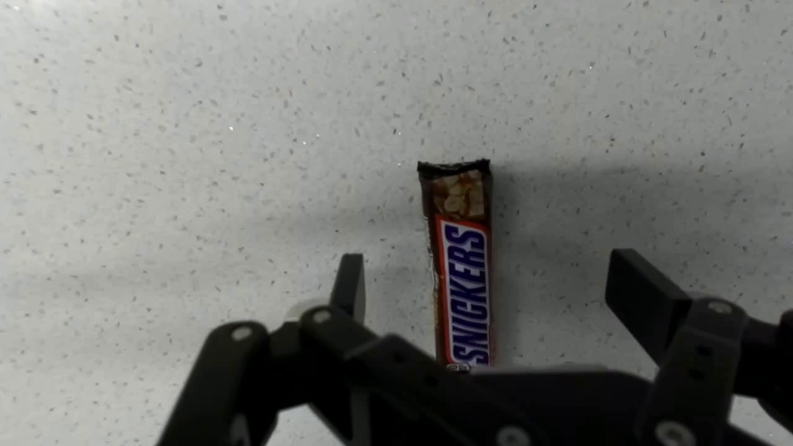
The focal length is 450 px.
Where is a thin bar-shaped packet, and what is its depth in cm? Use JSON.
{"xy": [455, 183], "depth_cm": 20.2}
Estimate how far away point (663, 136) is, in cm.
21.8
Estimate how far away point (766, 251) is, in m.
0.23
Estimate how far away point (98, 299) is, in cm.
23.7
